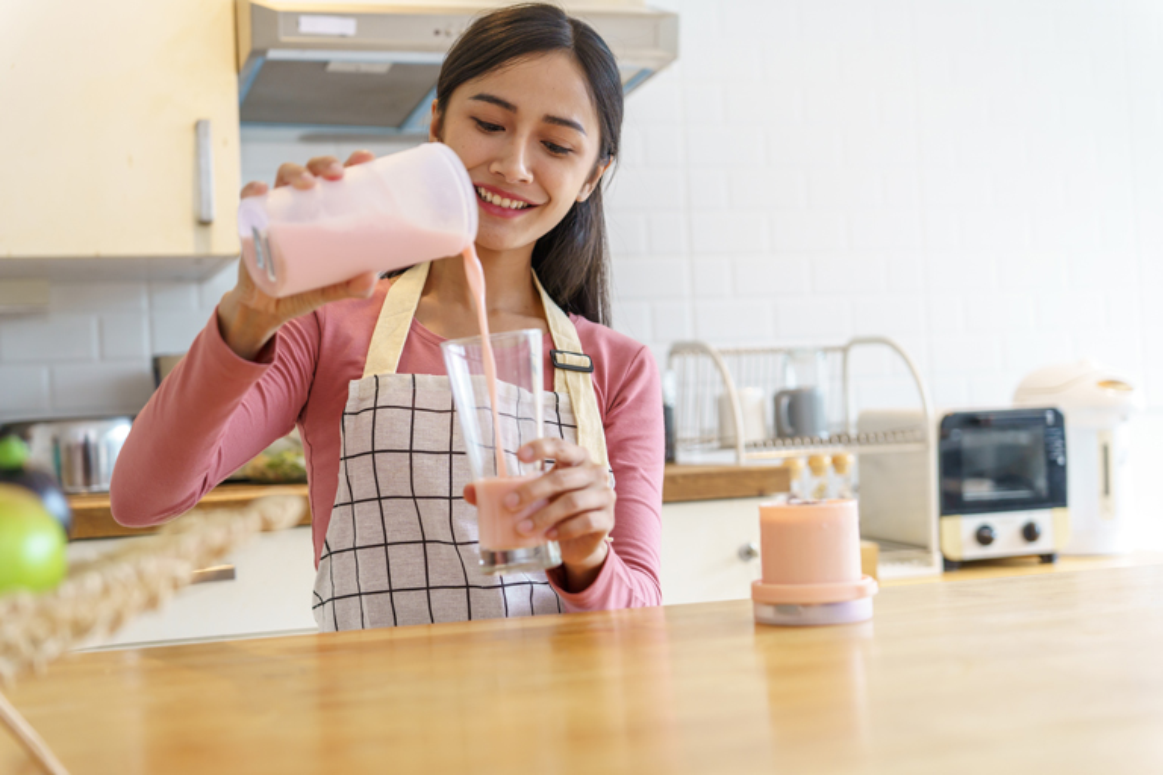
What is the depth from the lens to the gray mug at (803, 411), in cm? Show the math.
Edge pixels: (774, 411), (825, 411)
Real size parallel to the image plane ≈ 11.6 cm
Size in the image = 825 - 774 = 51 px
Focal length ≈ 1120 px
Depth = focal length * real size / size in the image = 1120 * 11.6 / 51 = 254.7 cm
